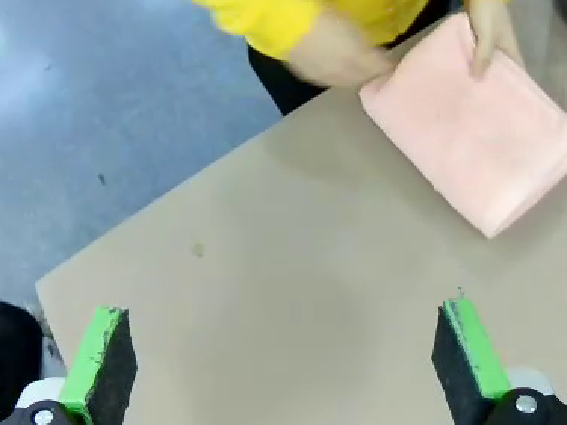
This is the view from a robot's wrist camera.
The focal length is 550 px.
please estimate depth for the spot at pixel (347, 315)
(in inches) 26.7 in
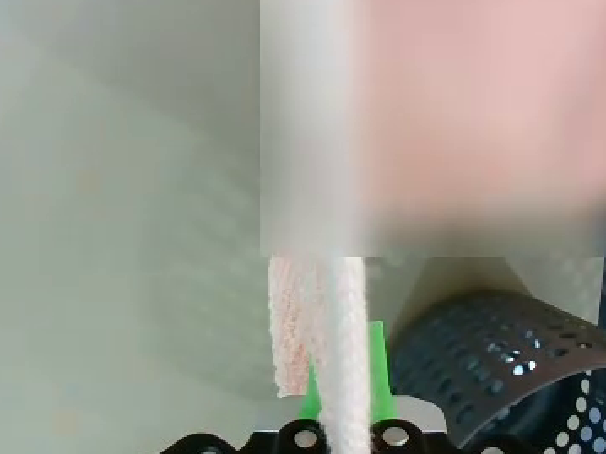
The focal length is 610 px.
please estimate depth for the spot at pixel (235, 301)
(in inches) 19.4 in
